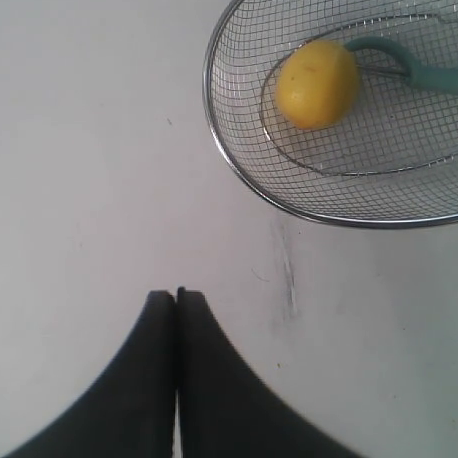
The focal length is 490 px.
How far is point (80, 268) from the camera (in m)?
0.388
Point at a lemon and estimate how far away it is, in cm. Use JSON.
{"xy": [317, 82], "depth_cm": 33.7}
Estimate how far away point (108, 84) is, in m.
0.408
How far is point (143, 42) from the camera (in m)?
0.413
